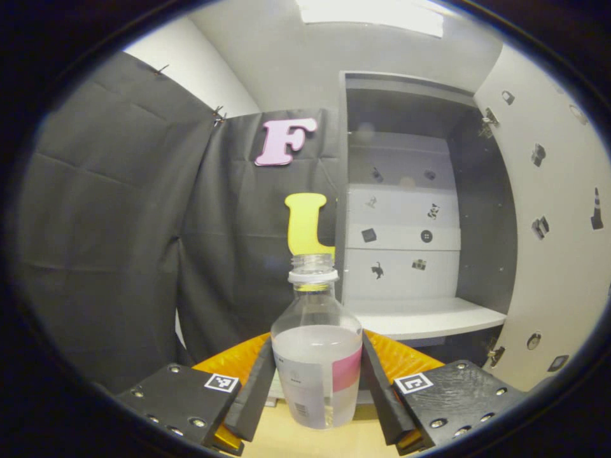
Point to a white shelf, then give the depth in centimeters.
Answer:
(427, 318), 34.2 centimeters

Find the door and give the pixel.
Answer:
(555,223)

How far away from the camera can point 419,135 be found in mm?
604

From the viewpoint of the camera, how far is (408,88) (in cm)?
33.9

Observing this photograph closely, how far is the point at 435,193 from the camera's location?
22.17 inches

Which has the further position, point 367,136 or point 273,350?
point 367,136

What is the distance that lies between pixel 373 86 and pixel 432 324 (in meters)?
0.63

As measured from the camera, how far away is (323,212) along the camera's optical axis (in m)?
0.79

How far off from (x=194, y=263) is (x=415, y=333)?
0.93 metres

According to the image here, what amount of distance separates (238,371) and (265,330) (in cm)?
80.0

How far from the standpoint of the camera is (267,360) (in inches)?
3.90

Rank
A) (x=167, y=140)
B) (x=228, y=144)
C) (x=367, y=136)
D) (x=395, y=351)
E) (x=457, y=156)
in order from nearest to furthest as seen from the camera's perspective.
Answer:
1. (x=395, y=351)
2. (x=457, y=156)
3. (x=367, y=136)
4. (x=167, y=140)
5. (x=228, y=144)

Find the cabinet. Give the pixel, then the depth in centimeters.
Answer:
(415,210), 57.0 centimeters

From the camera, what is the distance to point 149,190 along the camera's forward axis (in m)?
0.68

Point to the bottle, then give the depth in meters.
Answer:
(317, 357), 0.091 meters

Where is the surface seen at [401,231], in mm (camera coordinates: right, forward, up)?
(293, 568, -7)

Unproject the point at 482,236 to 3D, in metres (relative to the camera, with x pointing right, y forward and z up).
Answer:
(0.462, 0.381, -0.022)

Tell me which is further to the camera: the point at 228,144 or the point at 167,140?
the point at 228,144

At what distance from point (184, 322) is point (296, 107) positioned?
2869 millimetres

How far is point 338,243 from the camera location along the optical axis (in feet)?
0.96

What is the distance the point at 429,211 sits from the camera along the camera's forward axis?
55.7 centimetres
